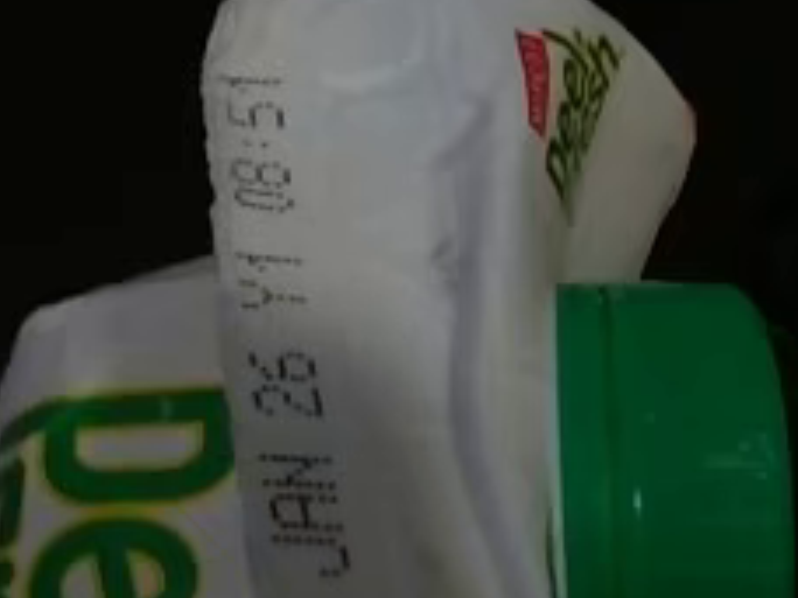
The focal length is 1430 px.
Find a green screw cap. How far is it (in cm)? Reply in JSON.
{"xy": [677, 508], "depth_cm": 7.3}
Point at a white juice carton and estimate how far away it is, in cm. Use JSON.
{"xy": [372, 578], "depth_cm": 6.8}
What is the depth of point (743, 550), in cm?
7.2
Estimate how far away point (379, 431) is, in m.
0.072
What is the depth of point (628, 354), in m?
0.077
